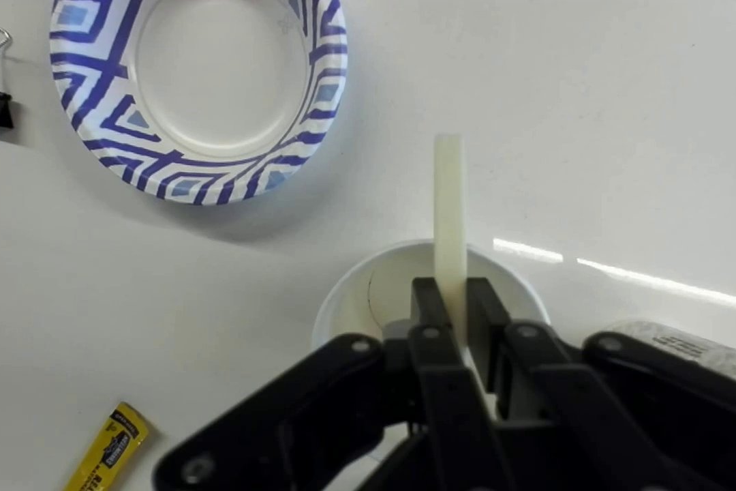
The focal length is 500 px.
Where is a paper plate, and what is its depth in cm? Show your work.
Location: (201, 80)
Edge pixels: (61, 102), (339, 102)
Apparent span = 339 - 61 = 278 px
Real span ≈ 14.1 cm
Depth = focal length * real span / apparent span = 500 * 14.1 / 278 = 25.4 cm
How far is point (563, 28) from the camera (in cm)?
26.9
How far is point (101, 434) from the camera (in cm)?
30.5
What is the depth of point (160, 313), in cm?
30.4
